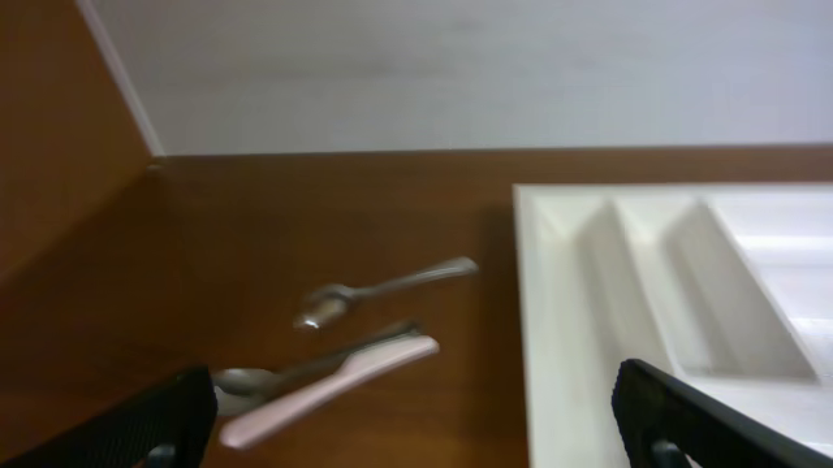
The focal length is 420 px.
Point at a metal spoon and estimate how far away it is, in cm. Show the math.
Location: (331, 299)
Edge pixels: (301, 314), (463, 257)
Apparent span = sqrt((463 - 301)^2 + (314 - 257)^2) = 172 px
Real span: about 17.0 cm
Depth = focal length * real span / apparent span = 420 * 17.0 / 172 = 41.5 cm
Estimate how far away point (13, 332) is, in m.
0.416
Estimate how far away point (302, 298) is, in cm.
41.6
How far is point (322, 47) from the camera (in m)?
0.571
